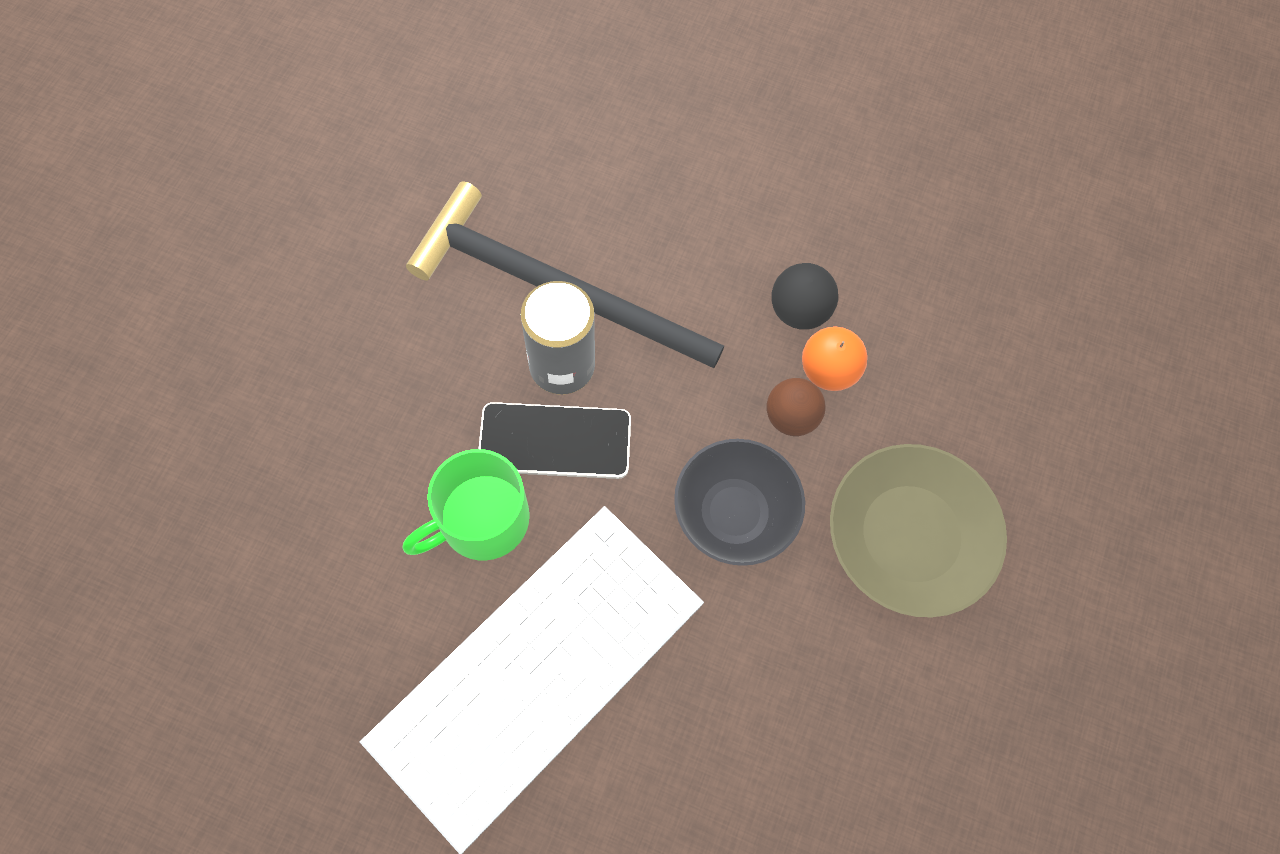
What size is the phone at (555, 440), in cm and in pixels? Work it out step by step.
Actual size: about 14.5 cm
Opposite edges: (480, 436), (629, 444)
Size in pixels = sqrt((629 - 480)^2 + (444 - 436)^2) = 149 px
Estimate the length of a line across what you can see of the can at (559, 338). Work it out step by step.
Actual size: about 6.3 cm
Opposite edges: (524, 338), (594, 338)
Size in pixels = 594 - 524 = 70 px
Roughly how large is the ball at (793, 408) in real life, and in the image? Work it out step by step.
Actual size: about 5.5 cm
Opposite edges: (775, 427), (816, 386)
Size in pixels = sqrt((816 - 775)^2 + (427 - 386)^2) = 58 px
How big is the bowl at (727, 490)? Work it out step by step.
Actual size: about 12.1 cm
Opposite edges: (693, 456), (785, 548)
Size in pixels = sqrt((785 - 693)^2 + (548 - 456)^2) = 130 px
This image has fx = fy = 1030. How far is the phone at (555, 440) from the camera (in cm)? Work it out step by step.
Depth = focal length * actual size / size in pixels = 1030 * 14.5 / 149 = 100.2 cm
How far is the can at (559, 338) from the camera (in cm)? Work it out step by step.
Depth = focal length * actual size / size in pixels = 1030 * 6.3 / 70 = 92.7 cm
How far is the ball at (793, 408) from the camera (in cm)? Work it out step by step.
Depth = focal length * actual size / size in pixels = 1030 * 5.5 / 58 = 97.7 cm
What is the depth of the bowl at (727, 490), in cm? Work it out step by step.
Depth = focal length * actual size / size in pixels = 1030 * 12.1 / 130 = 95.9 cm
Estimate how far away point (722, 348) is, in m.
1.03
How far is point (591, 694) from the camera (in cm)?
91.3
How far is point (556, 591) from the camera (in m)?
0.95
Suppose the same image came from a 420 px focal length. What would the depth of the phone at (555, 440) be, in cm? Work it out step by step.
Depth = focal length * actual size / size in pixels = 420 * 14.5 / 149 = 40.9 cm
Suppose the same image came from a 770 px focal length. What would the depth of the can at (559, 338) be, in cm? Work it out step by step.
Depth = focal length * actual size / size in pixels = 770 * 6.3 / 70 = 69.3 cm
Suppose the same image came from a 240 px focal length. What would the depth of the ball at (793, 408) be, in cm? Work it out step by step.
Depth = focal length * actual size / size in pixels = 240 * 5.5 / 58 = 22.8 cm
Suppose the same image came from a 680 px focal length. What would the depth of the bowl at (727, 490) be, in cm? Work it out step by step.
Depth = focal length * actual size / size in pixels = 680 * 12.1 / 130 = 63.3 cm
